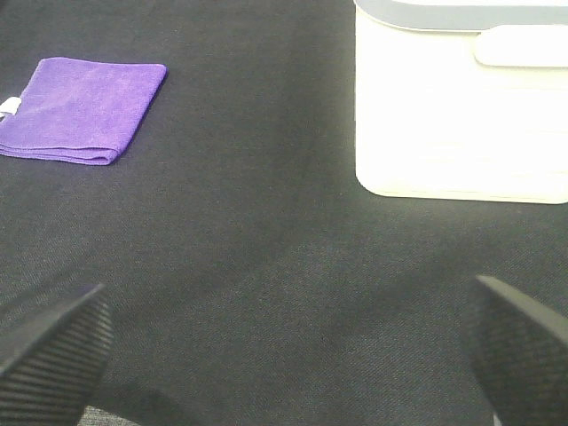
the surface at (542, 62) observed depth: 29.0 centimetres.
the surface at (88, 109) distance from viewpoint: 53.3 centimetres.
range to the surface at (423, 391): 32.8 centimetres.
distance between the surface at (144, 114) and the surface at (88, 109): 6.7 centimetres.
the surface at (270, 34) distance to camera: 61.0 centimetres.
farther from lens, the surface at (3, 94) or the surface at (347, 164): The surface at (3, 94).
